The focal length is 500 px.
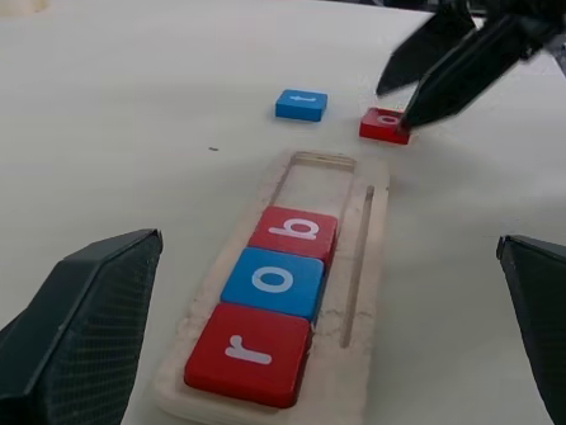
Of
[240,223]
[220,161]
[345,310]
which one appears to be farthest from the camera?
[220,161]

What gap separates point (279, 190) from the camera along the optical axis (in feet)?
0.764

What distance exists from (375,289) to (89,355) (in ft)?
0.381

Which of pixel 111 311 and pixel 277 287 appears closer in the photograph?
pixel 111 311

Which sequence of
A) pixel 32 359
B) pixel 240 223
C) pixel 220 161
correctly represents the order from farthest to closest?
pixel 220 161 > pixel 240 223 > pixel 32 359

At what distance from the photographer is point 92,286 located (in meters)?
0.070

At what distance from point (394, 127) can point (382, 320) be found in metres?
0.145

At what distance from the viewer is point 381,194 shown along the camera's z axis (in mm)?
226

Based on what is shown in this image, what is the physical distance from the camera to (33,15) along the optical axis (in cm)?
51.9

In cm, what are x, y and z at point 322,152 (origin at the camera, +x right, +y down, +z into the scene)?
(2.0, -3.0, 25.4)

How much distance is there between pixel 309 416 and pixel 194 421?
1.21 inches

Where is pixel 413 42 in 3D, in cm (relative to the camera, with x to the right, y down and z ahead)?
(8.5, -11.1, 32.3)

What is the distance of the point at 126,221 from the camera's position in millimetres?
212

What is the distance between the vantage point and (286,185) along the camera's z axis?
0.238 metres

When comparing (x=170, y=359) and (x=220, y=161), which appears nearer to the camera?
(x=170, y=359)

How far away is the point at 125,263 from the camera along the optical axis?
81 millimetres

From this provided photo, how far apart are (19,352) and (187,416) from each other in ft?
0.257

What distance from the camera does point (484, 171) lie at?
252 mm

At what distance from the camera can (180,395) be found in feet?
0.422

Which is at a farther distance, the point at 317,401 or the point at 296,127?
the point at 296,127

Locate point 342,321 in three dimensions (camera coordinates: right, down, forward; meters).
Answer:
(0.018, 0.034, 0.153)

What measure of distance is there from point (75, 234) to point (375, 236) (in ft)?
0.390

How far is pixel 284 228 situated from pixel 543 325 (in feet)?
0.370
